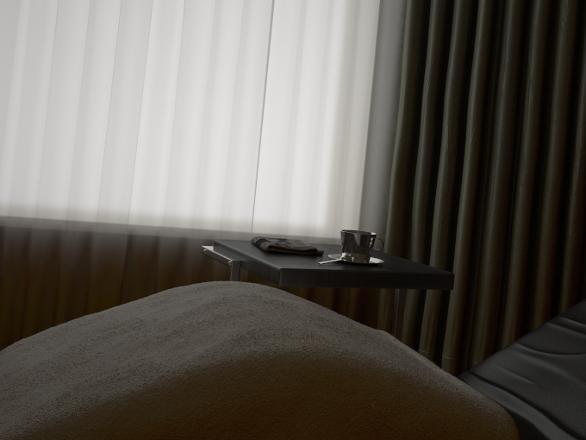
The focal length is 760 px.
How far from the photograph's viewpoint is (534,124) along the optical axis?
8.70 ft

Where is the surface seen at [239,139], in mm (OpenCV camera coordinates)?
(-202, -303, 2854)

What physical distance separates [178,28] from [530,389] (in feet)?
6.05

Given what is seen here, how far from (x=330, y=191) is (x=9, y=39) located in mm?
1297

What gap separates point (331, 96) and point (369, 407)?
2.02m

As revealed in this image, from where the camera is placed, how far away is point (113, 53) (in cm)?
273

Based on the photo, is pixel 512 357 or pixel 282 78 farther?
pixel 282 78

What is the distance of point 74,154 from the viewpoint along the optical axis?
8.85ft

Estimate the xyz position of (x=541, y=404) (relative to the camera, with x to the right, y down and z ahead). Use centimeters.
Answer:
(49, 36, 152)

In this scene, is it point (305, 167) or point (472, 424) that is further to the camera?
point (305, 167)

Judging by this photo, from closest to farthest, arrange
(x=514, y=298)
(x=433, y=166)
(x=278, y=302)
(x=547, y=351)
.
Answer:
(x=278, y=302) → (x=547, y=351) → (x=514, y=298) → (x=433, y=166)

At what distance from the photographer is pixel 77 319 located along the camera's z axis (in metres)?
1.51

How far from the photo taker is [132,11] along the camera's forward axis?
107 inches

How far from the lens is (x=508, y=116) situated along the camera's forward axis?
2.69 m

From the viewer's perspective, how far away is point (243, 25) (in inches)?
110

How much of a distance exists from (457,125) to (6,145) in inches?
63.8

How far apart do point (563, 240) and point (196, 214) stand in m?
1.34

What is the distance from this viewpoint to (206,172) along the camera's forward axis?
112 inches

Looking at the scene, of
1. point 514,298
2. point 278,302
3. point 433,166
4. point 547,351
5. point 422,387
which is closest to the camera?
point 422,387

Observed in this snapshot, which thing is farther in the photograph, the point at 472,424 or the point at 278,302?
the point at 278,302

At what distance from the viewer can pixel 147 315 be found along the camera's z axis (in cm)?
139

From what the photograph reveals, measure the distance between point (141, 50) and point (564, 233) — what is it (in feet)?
5.44

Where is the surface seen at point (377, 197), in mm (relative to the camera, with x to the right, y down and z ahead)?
(336, -92, 3035)
